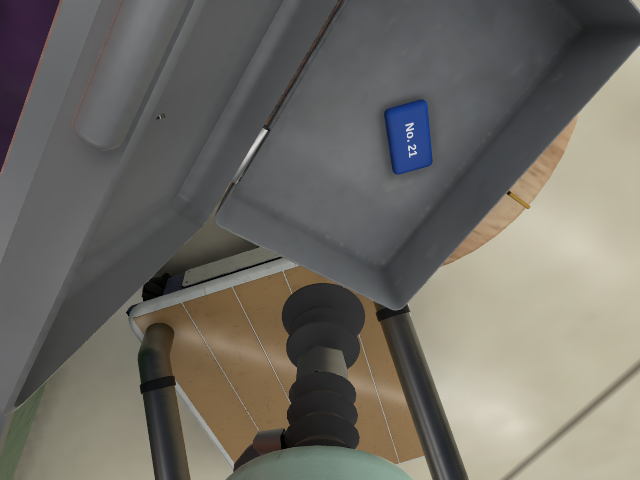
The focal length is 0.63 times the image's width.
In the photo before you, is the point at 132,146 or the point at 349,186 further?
the point at 349,186

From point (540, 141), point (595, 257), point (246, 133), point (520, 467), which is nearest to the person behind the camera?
point (246, 133)

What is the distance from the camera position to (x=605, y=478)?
5.247ft

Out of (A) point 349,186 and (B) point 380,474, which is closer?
(B) point 380,474

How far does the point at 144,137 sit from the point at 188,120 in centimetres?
4.2

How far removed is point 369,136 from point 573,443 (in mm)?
1619

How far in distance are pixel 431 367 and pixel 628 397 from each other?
74.8 cm

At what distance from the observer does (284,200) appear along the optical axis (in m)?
0.325

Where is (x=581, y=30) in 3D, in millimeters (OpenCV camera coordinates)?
(184, -147, 288)

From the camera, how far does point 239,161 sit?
24.9 cm

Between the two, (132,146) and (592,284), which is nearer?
(132,146)

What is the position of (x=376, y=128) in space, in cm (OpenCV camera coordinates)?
(4.2, -8.3, 30.6)

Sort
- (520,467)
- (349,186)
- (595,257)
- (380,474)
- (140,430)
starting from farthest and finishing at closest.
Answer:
(520,467)
(140,430)
(595,257)
(349,186)
(380,474)

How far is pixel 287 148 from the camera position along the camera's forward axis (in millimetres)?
304

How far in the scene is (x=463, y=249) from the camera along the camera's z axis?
1.240ft

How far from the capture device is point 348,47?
27.5 cm

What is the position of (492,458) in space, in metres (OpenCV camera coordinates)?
(0.595, 0.753, 1.412)

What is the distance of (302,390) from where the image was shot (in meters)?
0.094

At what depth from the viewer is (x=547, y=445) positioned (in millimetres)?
1419

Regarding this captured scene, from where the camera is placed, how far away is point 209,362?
820mm

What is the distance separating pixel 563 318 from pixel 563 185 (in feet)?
1.357

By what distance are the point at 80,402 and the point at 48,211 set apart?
1.149 m

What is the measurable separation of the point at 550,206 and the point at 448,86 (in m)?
0.750
